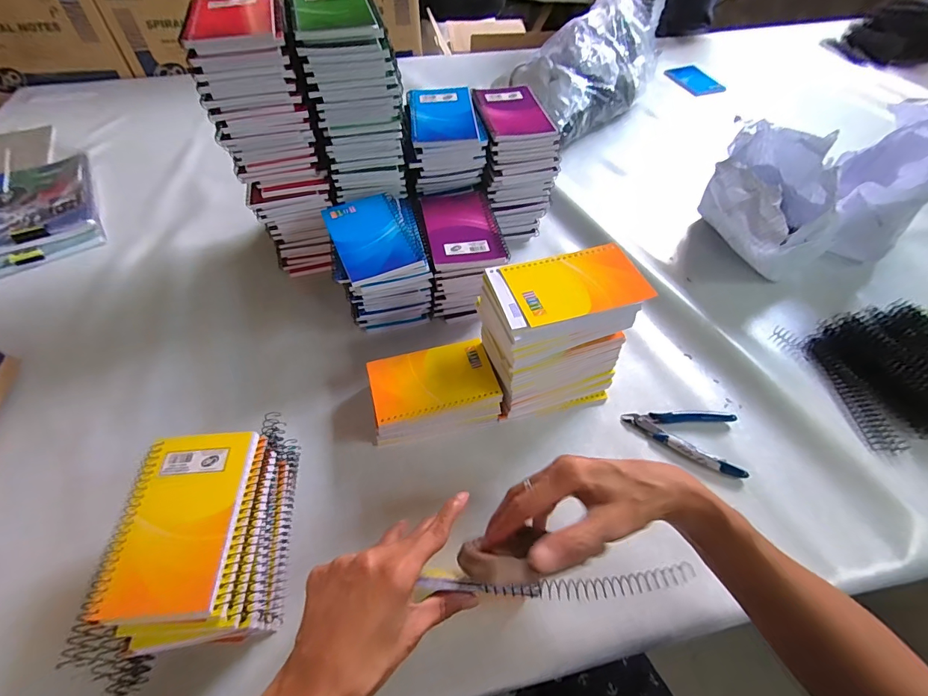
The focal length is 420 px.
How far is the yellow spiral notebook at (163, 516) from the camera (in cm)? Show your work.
Edge pixels: (199, 434), (147, 622)
Real span ≈ 14.8 cm
Span in the image = √((199 - 147)² + (622 - 434)²) = 195 px
Distance = focal length × real span / span in the image = 420 × 14.8 / 195 = 31.9 cm
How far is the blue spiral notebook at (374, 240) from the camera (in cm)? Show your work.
Edge pixels: (336, 253), (416, 231)
Real span ≈ 9.5 cm
Span in the image = √((416 - 336)² + (253 - 231)²) = 83 px
Distance = focal length × real span / span in the image = 420 × 9.5 / 83 = 48.1 cm
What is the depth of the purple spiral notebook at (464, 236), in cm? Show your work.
Edge pixels: (461, 193), (480, 271)
Real span ≈ 9.8 cm
Span in the image = √((480 - 461)² + (271 - 193)²) = 80 px
Distance = focal length × real span / span in the image = 420 × 9.8 / 80 = 51.5 cm
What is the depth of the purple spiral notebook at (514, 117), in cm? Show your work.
Edge pixels: (472, 92), (557, 132)
Real span ≈ 12.2 cm
Span in the image = √((557 - 472)² + (132 - 92)²) = 94 px
Distance = focal length × real span / span in the image = 420 × 12.2 / 94 = 54.5 cm
